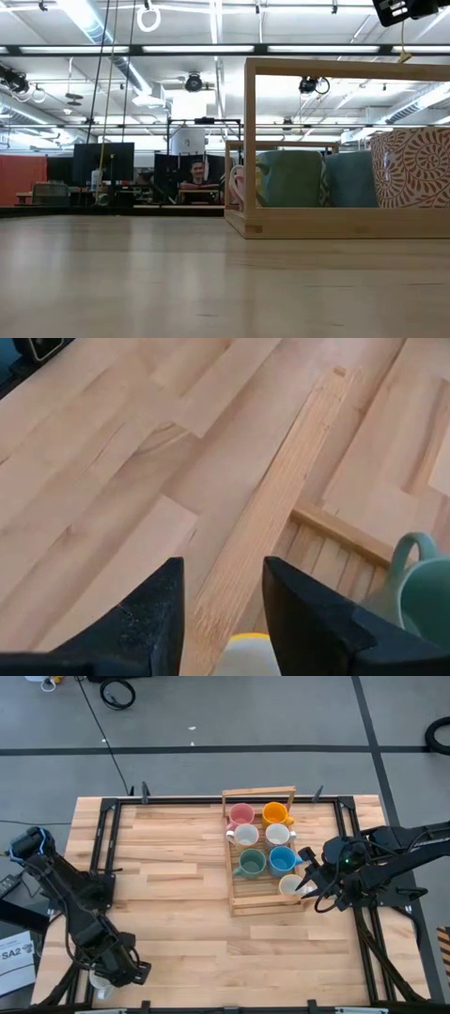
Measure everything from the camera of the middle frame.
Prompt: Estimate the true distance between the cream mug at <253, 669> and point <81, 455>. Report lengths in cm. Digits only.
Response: 25.1

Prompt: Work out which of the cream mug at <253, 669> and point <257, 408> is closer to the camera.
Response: cream mug at <253, 669>

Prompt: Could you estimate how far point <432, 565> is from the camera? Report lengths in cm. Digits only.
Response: 28.1

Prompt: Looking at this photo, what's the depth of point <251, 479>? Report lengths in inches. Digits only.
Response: 15.7

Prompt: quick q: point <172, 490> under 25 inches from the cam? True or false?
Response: true

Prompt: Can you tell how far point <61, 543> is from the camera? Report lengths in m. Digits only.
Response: 0.327

